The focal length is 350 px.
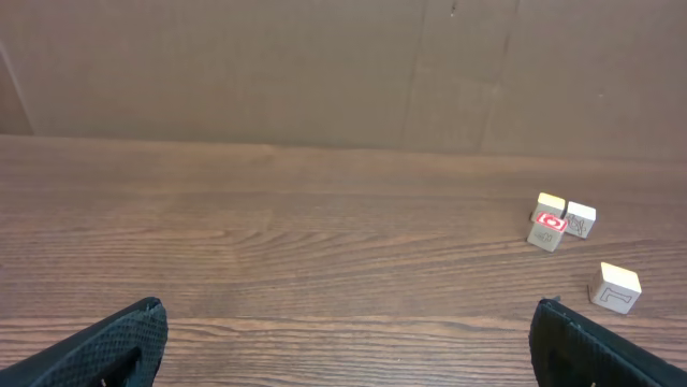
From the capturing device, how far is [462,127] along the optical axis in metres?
0.617

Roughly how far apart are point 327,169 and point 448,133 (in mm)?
237

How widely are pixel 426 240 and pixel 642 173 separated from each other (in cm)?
49.1

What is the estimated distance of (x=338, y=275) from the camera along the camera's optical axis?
1.122 ft

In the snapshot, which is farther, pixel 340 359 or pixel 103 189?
pixel 103 189

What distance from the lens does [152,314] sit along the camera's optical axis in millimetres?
82

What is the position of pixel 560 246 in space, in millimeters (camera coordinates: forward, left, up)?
(410, -256, -62)

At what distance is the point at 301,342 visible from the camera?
0.901ft

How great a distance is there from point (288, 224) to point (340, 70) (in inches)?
11.24

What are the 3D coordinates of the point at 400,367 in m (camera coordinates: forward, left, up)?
(0.263, -0.043, -0.131)

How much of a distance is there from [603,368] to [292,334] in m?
0.248

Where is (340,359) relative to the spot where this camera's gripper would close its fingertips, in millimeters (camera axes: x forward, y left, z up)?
(169, 2, -92)

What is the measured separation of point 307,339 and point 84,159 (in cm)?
45.8

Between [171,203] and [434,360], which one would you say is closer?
[434,360]

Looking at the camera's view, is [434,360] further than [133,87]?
No

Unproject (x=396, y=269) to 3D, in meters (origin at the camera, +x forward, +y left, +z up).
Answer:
(0.356, -0.053, -0.076)

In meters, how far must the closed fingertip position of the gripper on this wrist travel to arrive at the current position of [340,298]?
0.230

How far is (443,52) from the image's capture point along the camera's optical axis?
55.4cm

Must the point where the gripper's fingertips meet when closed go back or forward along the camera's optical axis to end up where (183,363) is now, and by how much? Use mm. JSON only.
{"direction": "forward", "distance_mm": 156}

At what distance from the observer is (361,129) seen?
61.2 centimetres

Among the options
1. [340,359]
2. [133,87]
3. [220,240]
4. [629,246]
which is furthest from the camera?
[133,87]

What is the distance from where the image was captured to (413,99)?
58.9 cm

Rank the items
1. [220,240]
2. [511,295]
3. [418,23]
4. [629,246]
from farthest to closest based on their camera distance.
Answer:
[418,23], [629,246], [220,240], [511,295]

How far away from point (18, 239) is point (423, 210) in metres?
0.450

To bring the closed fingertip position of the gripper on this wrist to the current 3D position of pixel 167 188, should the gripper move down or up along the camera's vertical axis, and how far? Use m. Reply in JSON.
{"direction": "up", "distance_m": 0.041}

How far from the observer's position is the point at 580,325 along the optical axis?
0.240 ft

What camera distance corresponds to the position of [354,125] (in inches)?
23.91
